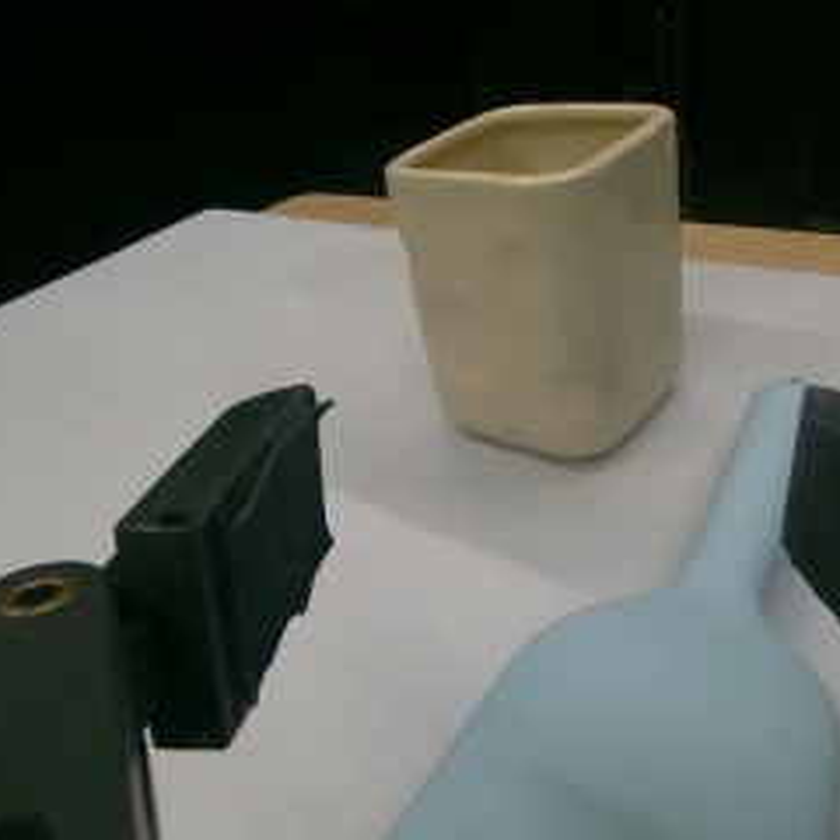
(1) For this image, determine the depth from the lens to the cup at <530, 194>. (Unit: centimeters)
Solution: 21.6 cm
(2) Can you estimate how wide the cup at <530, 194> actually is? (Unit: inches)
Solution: 3.7 in
